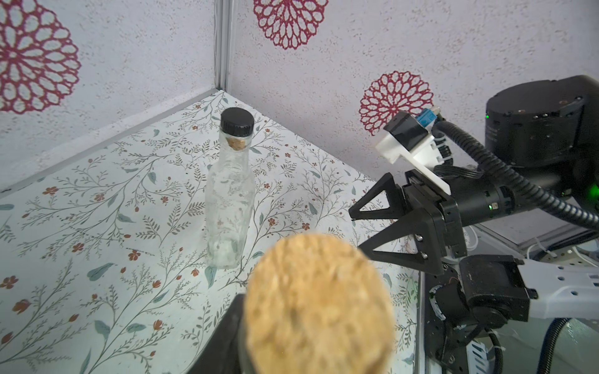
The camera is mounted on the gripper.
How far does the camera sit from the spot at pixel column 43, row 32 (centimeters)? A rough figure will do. I'd estimate 33 centimeters.
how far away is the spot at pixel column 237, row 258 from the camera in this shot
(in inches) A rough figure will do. Roughly 14 inches.
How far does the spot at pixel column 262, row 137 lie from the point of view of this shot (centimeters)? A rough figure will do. The spot at pixel column 262, row 137 sits about 59 centimeters away.
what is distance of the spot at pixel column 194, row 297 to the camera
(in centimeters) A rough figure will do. Depth: 32 centimeters.
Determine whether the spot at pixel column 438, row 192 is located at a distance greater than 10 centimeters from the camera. yes
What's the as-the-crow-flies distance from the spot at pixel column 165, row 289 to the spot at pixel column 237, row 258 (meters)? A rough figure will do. Just about 0.11 meters.
